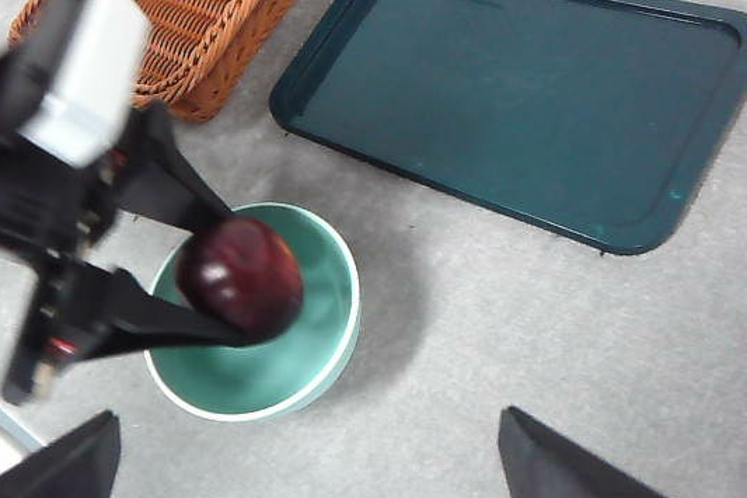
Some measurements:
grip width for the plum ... 6.2cm
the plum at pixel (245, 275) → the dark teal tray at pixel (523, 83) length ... 22.1cm
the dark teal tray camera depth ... 38.6cm
